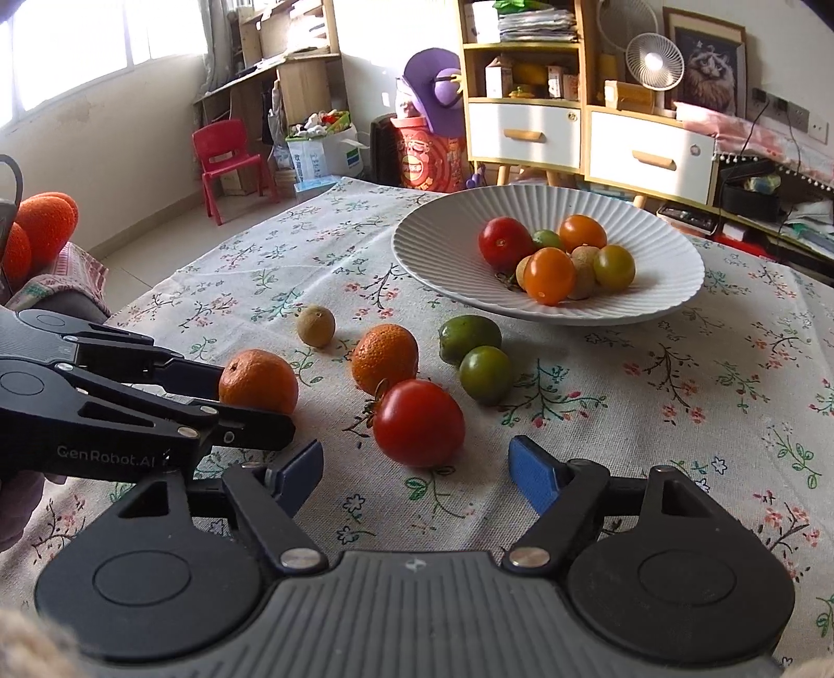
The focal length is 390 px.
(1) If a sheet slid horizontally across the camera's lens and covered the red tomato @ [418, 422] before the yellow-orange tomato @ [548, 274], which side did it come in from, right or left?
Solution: left
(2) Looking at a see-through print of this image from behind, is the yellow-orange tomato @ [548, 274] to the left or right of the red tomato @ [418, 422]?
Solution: left
